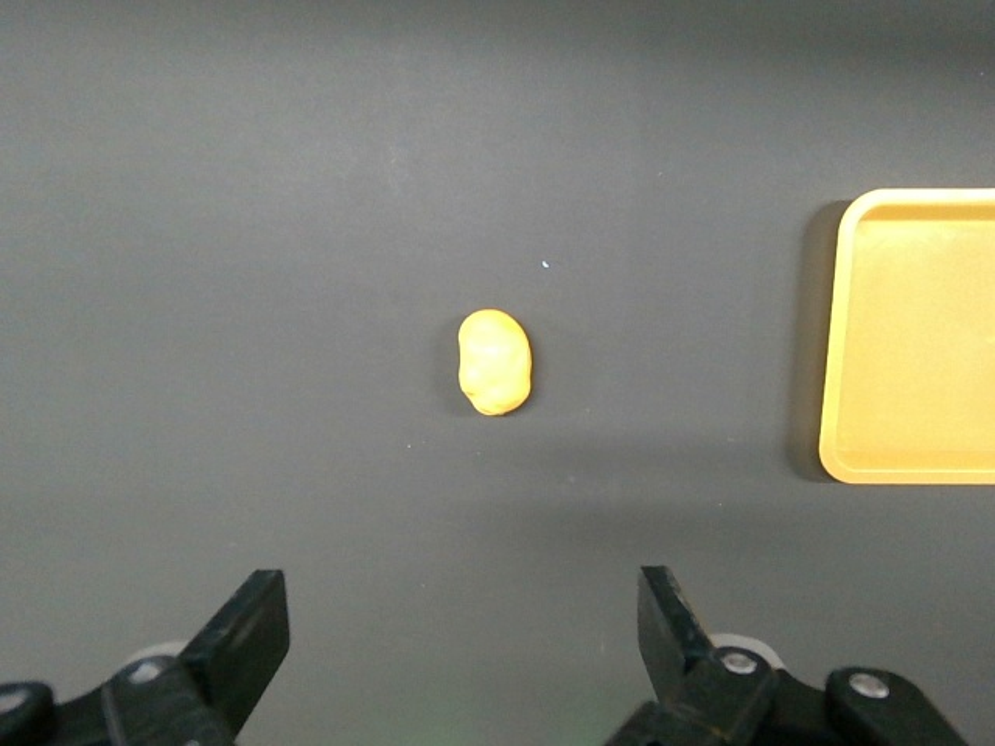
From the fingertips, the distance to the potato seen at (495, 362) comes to 0.361 m.
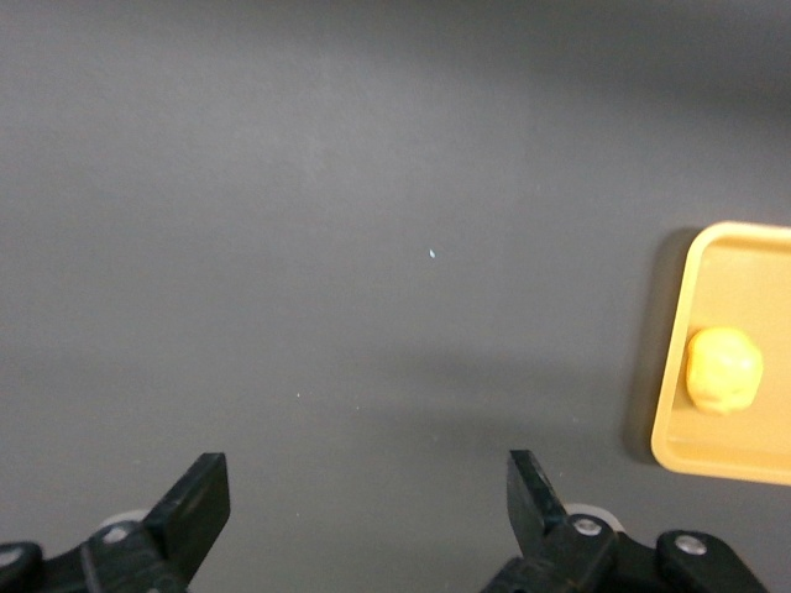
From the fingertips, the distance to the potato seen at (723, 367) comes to 0.447 m.
